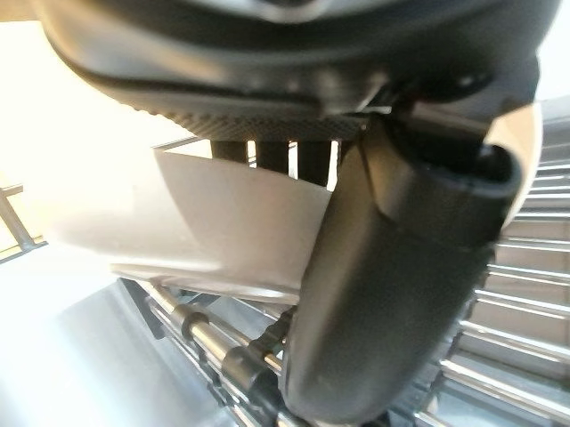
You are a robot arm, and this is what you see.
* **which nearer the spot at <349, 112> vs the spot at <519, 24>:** the spot at <519, 24>
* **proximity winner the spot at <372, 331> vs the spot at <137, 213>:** the spot at <372, 331>
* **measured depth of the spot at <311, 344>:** 7.4 cm
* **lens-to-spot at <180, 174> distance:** 8.6 cm
